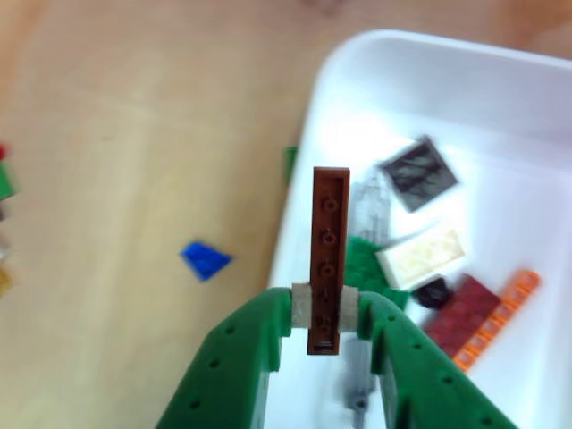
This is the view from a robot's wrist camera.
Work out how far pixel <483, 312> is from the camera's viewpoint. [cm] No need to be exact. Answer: approx. 23 centimetres
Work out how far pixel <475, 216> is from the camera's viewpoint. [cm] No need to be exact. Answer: approx. 24 centimetres
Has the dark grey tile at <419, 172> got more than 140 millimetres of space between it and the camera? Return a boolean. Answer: true
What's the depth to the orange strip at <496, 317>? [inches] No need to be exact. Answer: approx. 9 inches
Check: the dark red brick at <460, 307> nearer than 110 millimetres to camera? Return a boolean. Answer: false
